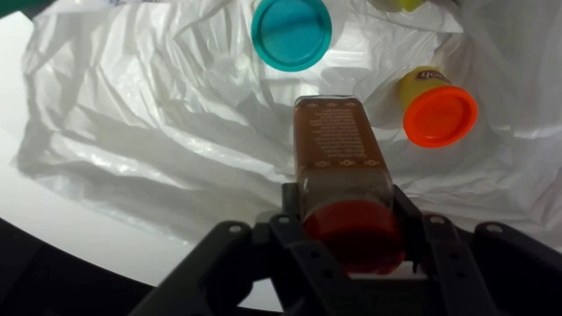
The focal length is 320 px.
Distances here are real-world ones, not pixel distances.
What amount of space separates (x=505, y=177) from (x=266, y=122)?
0.242 m

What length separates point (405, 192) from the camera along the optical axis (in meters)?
0.347

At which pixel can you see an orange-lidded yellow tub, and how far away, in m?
(434, 110), 0.238 m

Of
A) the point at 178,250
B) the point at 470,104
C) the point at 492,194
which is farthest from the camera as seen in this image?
the point at 178,250

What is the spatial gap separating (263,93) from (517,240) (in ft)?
0.708

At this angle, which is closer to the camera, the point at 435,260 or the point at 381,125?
the point at 435,260

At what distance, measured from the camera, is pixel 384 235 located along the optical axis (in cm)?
12.6

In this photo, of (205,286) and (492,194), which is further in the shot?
(492,194)

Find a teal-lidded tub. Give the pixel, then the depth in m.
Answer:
(292, 35), 0.206 m

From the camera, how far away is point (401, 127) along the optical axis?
0.303 m

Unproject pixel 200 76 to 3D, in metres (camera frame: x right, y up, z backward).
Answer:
(-0.070, 0.072, -0.277)

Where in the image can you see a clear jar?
(338, 145)

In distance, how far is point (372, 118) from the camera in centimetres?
30.1

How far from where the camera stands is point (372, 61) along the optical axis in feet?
0.870

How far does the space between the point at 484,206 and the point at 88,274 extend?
1.942 ft

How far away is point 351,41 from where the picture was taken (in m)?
0.255

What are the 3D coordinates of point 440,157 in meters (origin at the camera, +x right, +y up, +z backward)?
(0.157, 0.002, -0.319)

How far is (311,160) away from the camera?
0.150m

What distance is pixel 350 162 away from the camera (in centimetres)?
14.8

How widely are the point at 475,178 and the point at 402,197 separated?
0.226 metres
